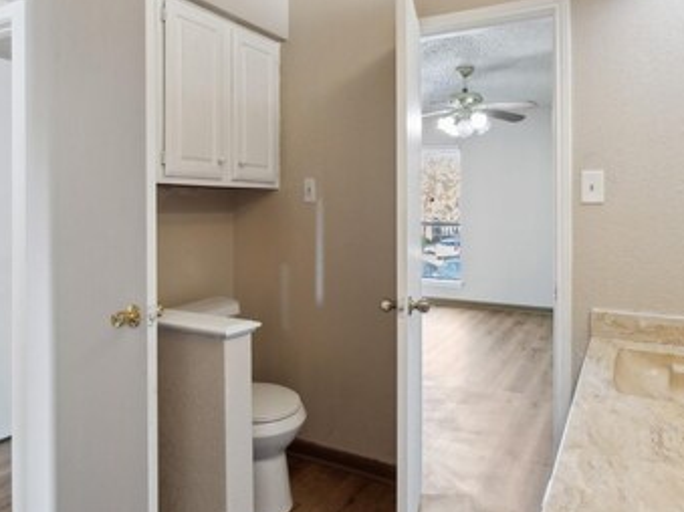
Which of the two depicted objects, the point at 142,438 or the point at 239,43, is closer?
the point at 142,438

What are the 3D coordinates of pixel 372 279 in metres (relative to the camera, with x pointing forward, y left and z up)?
(2.43, -0.15, -0.10)

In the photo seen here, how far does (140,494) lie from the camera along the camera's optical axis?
168 centimetres

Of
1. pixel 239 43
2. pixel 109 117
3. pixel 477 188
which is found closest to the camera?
pixel 109 117

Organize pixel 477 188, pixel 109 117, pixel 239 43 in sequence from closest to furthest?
pixel 109 117 < pixel 239 43 < pixel 477 188

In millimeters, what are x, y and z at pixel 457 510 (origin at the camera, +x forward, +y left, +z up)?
(2182, -488, -1054)

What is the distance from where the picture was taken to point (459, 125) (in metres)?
4.49

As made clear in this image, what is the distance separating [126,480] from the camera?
1.71 metres

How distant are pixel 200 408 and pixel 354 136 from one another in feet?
4.48

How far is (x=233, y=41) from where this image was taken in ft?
7.53

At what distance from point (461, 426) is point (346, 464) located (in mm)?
827

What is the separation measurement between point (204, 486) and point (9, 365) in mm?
1733

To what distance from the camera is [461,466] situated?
2559 mm

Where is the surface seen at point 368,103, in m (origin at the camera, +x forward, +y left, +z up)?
(2.38, -0.13, 0.72)

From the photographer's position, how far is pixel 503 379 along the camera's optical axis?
3.84 metres

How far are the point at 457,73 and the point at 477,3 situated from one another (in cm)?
233

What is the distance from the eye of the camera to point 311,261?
2.59 meters

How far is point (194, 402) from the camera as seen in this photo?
69.8 inches

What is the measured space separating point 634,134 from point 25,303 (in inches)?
89.9

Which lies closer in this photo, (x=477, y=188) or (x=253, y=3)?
(x=253, y=3)

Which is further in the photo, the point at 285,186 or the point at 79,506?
the point at 285,186

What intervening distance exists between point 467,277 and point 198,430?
5168 mm

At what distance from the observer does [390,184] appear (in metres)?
2.36
